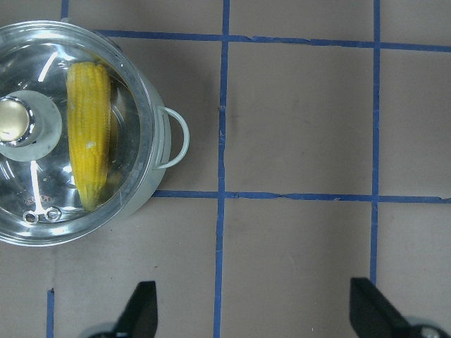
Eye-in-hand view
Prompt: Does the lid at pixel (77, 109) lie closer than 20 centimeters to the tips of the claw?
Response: No.

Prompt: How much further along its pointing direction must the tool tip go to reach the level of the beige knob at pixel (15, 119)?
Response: Around 14.3 centimeters.

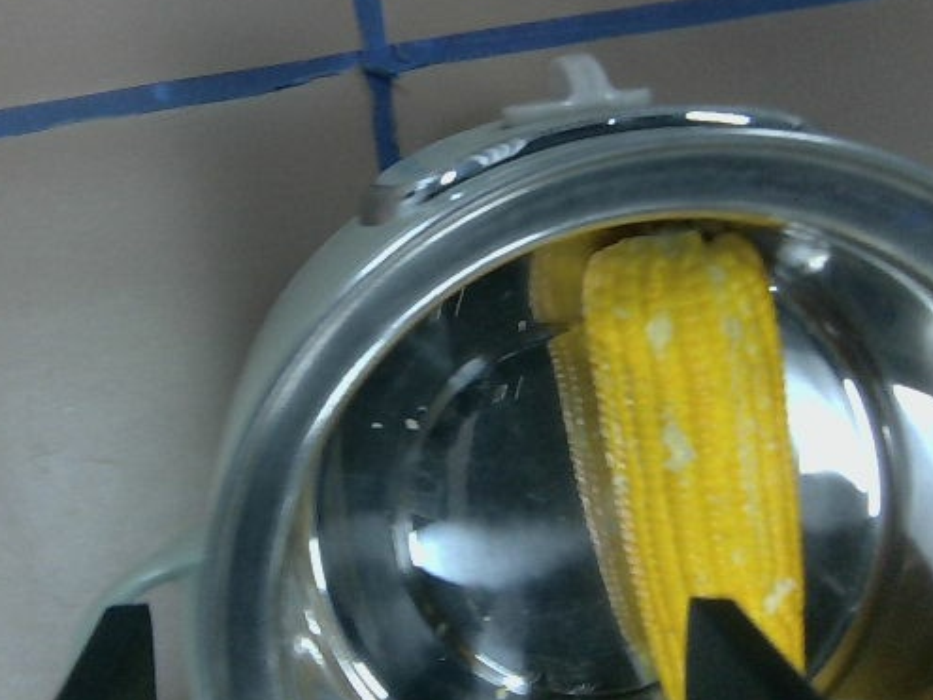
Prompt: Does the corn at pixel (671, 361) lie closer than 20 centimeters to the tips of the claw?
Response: Yes.

